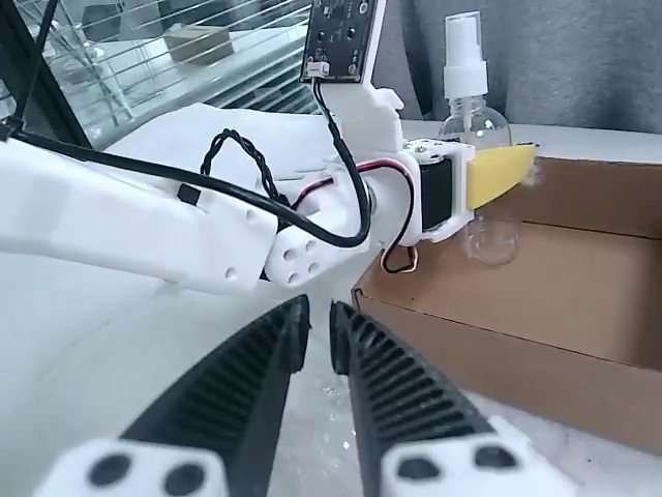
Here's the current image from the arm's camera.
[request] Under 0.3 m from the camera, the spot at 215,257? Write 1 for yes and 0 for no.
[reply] 1
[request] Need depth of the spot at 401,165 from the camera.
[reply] Close to 0.212 m.
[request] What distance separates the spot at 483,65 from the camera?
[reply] About 0.243 m.
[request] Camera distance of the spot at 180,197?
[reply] 0.161 m or so.
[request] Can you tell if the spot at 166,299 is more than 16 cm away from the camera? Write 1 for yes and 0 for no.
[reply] 1
